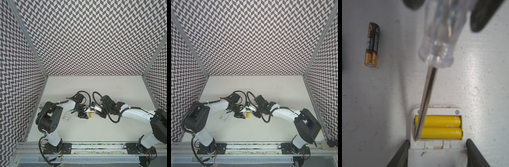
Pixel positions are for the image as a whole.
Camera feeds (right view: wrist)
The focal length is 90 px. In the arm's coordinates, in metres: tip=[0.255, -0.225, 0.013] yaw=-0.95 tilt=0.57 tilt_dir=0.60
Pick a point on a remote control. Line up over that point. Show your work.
Remote control: pixel (437, 156)
Spot straight below the gripper: (434, 145)
Gap right in the image: about 0.003 m
Gap up in the image: about -0.003 m
Image right, in the arm's axes = (cos(yaw), sin(yaw)) = (cos(-0.95), sin(-0.95)) = (0.582, -0.813)
Image up, in the arm's axes = (-sin(yaw), cos(yaw)) = (0.813, 0.582)
Move = gap right * image right + gap up * image up = 0.003 * (0.582, -0.813) + (-0.003) * (0.813, 0.582) = (-0.001, -0.004) m
Target = tip + move = (0.255, -0.225) + (-0.001, -0.004) = (0.254, -0.229) m
Distance to move = sqrt((-0.001)^2 + (-0.004)^2) = 0.004 m
Lined up before the move (within 0.02 m)? 0.004 < 0.02, so yes
